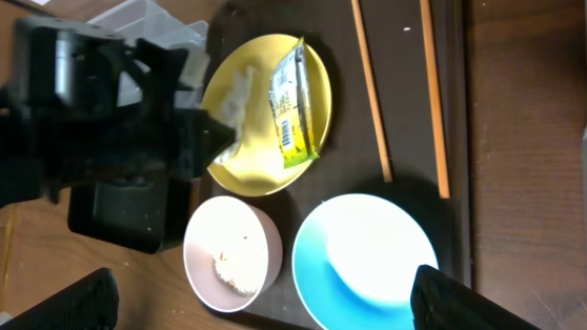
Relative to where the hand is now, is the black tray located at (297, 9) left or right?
Right.
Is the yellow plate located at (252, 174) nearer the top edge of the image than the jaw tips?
Yes.
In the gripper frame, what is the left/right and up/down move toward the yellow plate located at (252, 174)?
Left by 0.008 m, down by 0.098 m.
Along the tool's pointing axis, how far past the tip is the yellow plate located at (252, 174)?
Roughly 0.291 m.
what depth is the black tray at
Roughly 0.389 m.
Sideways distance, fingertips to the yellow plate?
Left by 0.008 m.
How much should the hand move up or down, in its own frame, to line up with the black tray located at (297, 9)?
Up by 0.078 m.
